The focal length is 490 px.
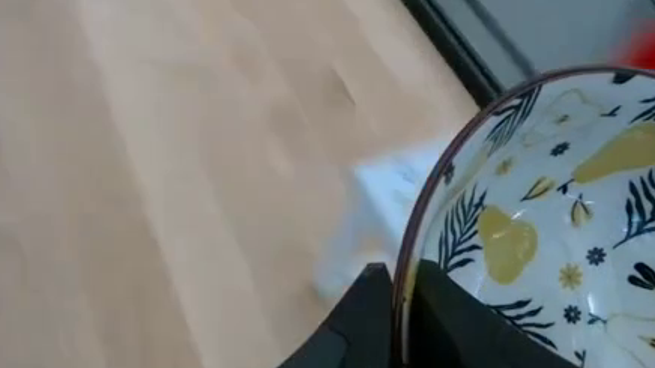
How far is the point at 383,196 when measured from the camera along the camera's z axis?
8.23 inches

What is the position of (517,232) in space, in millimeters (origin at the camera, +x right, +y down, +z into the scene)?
(57, 15, 143)

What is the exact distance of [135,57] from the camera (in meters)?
0.400

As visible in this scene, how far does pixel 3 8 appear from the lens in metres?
0.401

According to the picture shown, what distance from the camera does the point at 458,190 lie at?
0.128m

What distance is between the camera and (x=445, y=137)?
417mm

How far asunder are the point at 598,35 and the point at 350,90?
2.066 meters

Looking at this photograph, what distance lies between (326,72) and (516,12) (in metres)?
1.880

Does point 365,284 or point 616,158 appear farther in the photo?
point 616,158

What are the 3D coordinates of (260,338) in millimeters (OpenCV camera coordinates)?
(-41, 96, 300)

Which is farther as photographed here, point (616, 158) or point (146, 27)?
point (146, 27)

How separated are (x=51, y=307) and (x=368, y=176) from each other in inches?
8.27

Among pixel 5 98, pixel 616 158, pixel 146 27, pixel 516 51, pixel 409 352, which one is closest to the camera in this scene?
pixel 409 352

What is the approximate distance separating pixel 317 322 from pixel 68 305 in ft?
0.494

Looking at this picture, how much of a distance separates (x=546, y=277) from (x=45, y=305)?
27.7 cm

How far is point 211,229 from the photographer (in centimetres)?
33.3

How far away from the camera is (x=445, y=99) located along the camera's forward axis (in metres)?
0.441

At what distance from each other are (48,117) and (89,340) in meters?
0.168

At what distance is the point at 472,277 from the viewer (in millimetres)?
136

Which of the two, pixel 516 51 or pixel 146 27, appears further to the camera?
pixel 516 51

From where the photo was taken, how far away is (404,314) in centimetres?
9.0

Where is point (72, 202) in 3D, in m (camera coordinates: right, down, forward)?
(-0.168, 0.012, 0.325)

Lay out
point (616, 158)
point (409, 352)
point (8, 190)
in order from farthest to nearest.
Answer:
1. point (8, 190)
2. point (616, 158)
3. point (409, 352)
